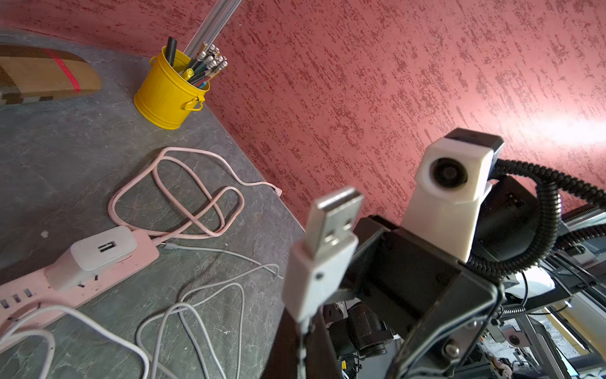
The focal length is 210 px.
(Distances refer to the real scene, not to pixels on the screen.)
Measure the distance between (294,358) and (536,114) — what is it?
0.788 metres

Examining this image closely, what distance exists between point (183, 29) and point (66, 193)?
0.501m

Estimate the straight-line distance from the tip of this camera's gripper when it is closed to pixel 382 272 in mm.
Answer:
106

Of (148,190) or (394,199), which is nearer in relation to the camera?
(148,190)

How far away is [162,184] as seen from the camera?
364 mm

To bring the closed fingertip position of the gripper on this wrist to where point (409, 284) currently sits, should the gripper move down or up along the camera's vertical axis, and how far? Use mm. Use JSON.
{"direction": "down", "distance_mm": 18}

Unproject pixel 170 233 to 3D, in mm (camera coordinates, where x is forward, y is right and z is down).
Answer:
(323, -197, 65)

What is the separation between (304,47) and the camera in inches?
23.27

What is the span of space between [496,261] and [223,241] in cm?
39.4

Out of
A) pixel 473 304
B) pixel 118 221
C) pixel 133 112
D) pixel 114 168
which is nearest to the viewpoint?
pixel 473 304

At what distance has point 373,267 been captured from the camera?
0.595ft

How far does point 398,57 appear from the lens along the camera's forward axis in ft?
1.818

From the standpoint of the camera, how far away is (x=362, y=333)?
0.413 meters

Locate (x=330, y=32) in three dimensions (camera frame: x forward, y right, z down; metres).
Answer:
(0.568, 0.079, -0.389)

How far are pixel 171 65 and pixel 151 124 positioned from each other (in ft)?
0.377

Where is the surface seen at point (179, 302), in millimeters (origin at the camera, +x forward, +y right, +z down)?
(297, -170, 149)

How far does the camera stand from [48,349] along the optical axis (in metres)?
0.170

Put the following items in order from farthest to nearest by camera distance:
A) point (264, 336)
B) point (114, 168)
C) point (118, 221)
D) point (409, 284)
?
point (264, 336) → point (114, 168) → point (118, 221) → point (409, 284)

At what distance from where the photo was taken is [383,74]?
1.881 ft

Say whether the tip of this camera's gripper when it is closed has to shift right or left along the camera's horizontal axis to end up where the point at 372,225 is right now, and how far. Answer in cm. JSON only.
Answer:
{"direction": "right", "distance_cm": 5.9}

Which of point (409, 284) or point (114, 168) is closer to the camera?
point (409, 284)

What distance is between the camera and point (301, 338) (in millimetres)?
70

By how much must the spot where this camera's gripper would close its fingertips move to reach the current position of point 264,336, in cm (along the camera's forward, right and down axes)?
(27.6, -6.3, 19.2)

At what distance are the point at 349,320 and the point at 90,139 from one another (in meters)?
0.540

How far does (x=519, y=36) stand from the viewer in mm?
492

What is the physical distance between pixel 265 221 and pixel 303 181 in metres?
0.220

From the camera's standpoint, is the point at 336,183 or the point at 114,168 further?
the point at 336,183
